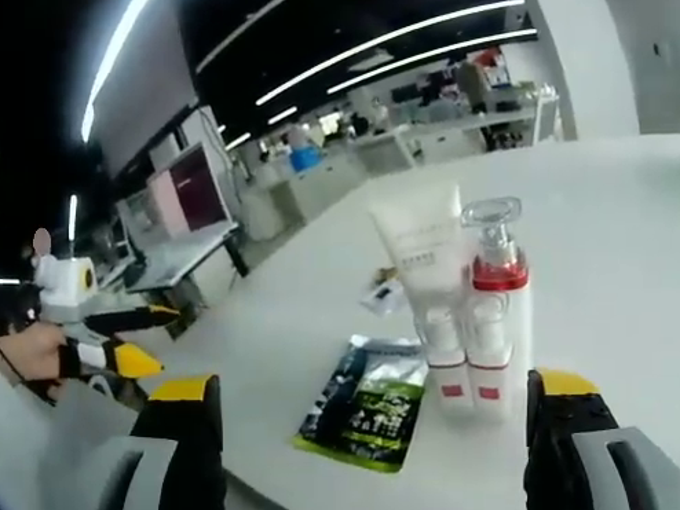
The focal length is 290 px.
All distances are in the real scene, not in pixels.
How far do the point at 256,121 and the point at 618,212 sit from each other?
16.760 feet

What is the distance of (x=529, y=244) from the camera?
378mm

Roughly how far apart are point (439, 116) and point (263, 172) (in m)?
2.485

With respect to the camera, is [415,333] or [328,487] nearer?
[328,487]

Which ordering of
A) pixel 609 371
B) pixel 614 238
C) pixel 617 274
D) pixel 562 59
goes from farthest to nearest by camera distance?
1. pixel 562 59
2. pixel 614 238
3. pixel 617 274
4. pixel 609 371

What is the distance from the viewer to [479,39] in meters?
3.262

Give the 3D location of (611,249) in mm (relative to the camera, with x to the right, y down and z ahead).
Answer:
(368, -5, 269)

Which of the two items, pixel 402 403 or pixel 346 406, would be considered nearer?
pixel 402 403

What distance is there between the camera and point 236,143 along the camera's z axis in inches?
180.36

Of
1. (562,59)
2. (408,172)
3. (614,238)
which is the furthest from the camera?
(562,59)

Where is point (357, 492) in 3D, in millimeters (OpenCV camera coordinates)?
(7, 194, 178)

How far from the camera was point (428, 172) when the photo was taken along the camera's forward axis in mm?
1030

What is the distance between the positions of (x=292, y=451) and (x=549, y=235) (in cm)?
45.9

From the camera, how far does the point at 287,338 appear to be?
0.428 m

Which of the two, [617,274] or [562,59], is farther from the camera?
[562,59]

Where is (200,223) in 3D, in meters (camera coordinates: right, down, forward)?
(-0.407, -0.089, 0.774)

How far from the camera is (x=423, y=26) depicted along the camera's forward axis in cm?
331.5

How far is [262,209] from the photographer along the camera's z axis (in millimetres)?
3697

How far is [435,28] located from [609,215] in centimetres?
466.5

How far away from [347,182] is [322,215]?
182.7cm

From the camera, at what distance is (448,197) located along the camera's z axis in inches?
6.59

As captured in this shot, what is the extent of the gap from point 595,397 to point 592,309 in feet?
0.814

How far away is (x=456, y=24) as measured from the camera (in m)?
3.201
